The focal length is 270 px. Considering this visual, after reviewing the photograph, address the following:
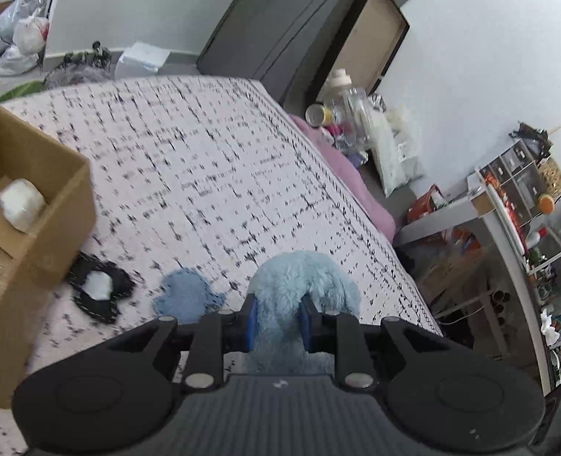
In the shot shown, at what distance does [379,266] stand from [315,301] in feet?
1.087

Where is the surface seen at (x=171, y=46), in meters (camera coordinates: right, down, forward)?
(-0.574, -0.966, 1.119)

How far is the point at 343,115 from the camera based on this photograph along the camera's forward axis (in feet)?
2.212

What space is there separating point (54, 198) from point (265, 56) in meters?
1.182

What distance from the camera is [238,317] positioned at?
0.103m

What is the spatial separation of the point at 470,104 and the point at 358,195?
566mm

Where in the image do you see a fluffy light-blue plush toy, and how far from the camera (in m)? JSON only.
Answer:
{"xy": [304, 285], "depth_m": 0.143}

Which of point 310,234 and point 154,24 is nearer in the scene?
point 310,234

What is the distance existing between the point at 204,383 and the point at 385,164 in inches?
29.94

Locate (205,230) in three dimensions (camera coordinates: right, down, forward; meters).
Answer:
(-0.084, 0.003, 0.299)

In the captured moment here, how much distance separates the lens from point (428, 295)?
758 millimetres

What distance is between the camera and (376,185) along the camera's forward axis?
70.6 cm

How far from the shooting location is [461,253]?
26.94 inches

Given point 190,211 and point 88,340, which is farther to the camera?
point 190,211

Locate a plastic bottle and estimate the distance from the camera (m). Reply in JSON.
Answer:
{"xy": [350, 113], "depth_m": 0.670}

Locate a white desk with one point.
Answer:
[502, 215]

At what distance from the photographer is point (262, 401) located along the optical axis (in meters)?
0.052

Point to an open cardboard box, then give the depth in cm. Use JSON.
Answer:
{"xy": [60, 215], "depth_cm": 13.6}

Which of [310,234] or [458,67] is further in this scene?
[458,67]

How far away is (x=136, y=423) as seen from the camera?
0.130 feet

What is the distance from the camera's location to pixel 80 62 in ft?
2.372
